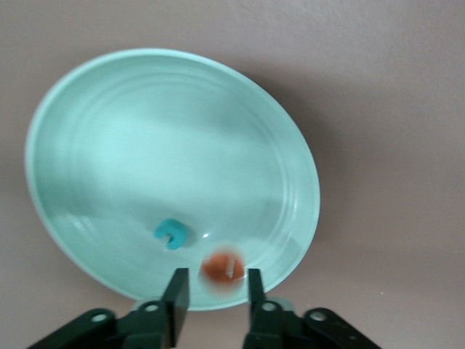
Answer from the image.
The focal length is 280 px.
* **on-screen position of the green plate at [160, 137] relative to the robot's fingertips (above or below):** above
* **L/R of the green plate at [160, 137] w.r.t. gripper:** left
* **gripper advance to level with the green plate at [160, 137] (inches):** 1.5
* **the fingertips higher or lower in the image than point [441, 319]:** higher
